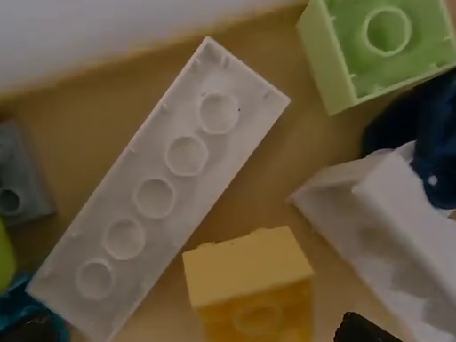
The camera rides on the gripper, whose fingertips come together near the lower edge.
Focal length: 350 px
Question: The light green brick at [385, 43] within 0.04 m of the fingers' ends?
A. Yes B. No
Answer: B

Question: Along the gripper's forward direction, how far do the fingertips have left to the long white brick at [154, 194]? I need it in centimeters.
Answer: 2.8 cm

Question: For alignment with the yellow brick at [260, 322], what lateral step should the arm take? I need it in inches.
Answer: 0.7 in right

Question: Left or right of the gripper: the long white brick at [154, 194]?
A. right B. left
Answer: B

